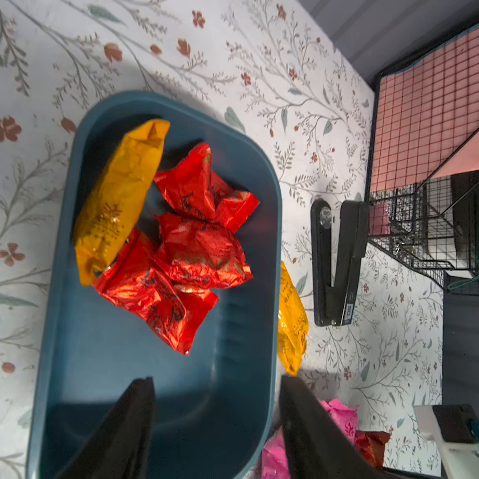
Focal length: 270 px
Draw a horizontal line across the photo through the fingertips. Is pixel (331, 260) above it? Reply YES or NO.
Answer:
YES.
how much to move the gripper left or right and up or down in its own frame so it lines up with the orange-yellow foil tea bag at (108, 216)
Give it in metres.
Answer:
The gripper should go 0.061 m left and 0.028 m up.
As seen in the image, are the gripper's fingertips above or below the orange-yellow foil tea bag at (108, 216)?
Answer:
In the image, the gripper's fingertips are below the orange-yellow foil tea bag at (108, 216).
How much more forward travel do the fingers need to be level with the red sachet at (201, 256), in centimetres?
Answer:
11.5 cm.
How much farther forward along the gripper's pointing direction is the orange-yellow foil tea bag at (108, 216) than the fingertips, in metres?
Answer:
0.082 m.
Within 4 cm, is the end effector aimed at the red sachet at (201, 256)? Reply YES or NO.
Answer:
YES
